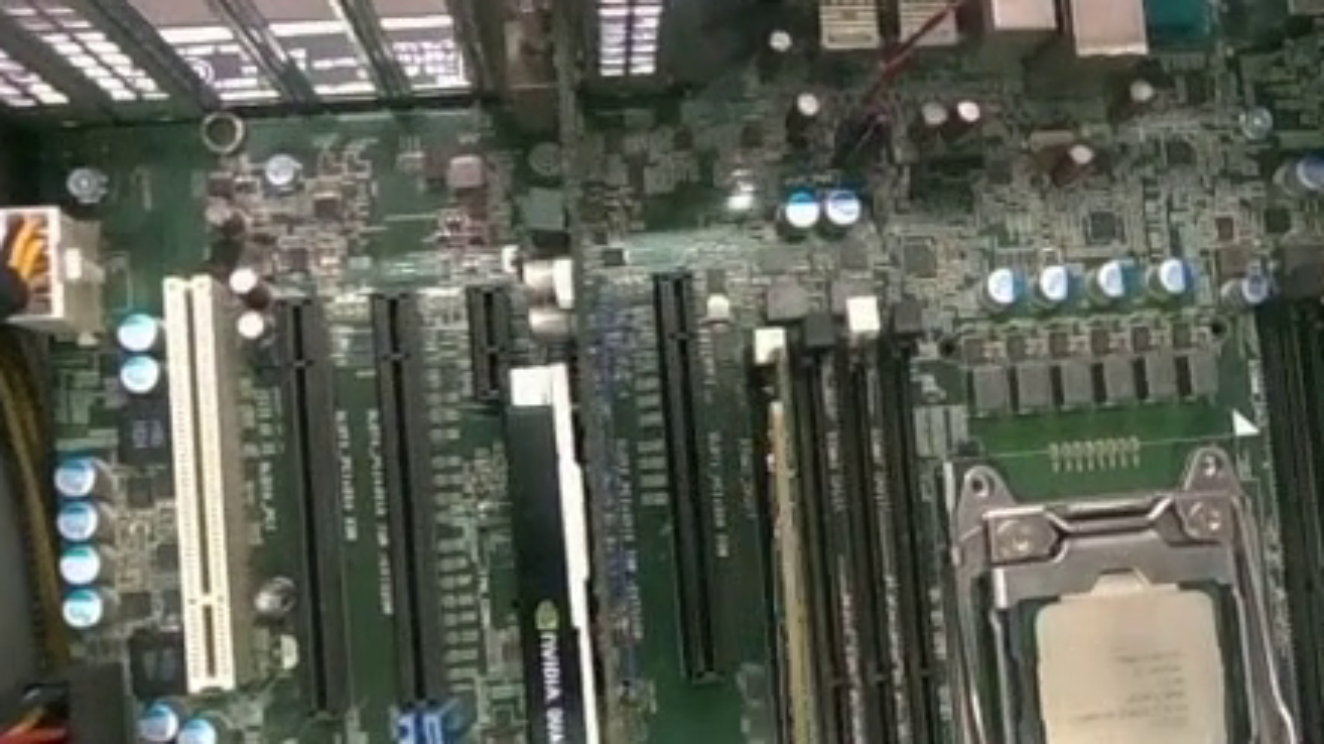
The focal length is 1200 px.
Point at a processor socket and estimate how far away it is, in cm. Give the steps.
Location: (1113, 663)
Opposite edges: (957, 694), (1273, 664)
Span in the image = sqrt((1273 - 957)^2 + (694 - 664)^2) = 317 px
Actual span: about 7.6 cm
Distance = focal length * actual span / span in the image = 1200 * 7.6 / 317 = 28.8 cm
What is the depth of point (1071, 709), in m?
0.269
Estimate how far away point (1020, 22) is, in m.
0.256
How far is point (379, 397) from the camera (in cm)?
26.0
